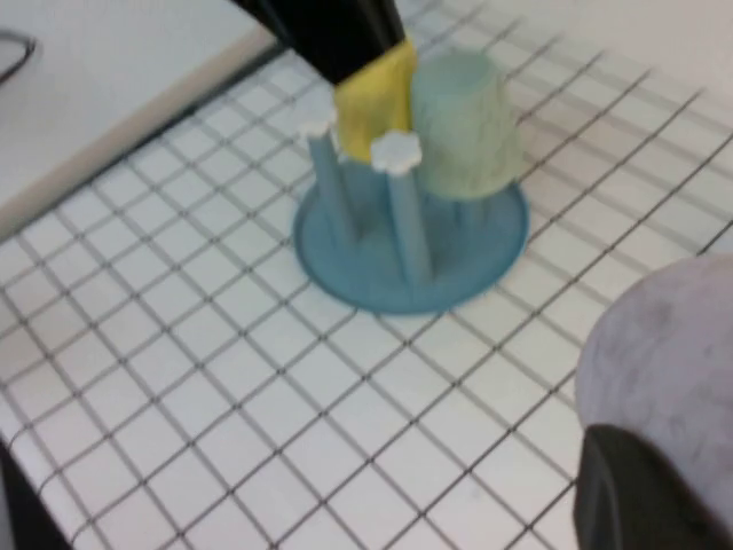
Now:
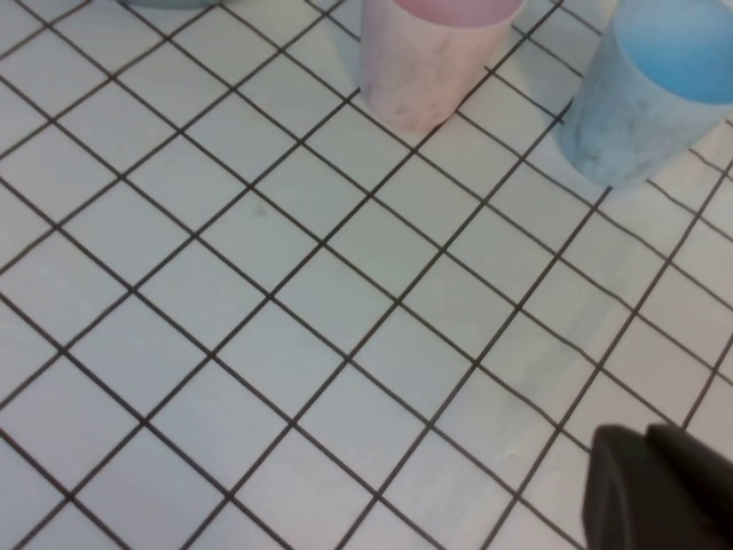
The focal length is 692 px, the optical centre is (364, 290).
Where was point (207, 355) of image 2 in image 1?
out of view
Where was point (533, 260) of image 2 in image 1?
out of view
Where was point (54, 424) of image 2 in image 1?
out of view
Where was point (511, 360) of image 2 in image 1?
out of view
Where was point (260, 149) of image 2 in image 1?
[477, 436]
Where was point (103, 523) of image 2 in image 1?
out of view
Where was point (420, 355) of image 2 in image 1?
out of view
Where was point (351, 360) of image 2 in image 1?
out of view
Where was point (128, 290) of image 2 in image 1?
out of view
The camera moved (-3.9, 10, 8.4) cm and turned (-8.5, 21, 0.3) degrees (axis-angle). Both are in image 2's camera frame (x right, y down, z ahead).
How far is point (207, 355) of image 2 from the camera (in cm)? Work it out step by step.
Match in image 1: out of view, so can't triangulate
Depth by eye ≈ 31.5 cm
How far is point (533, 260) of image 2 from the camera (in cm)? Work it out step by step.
Match in image 1: out of view, so can't triangulate
Depth by eye ≈ 36.8 cm
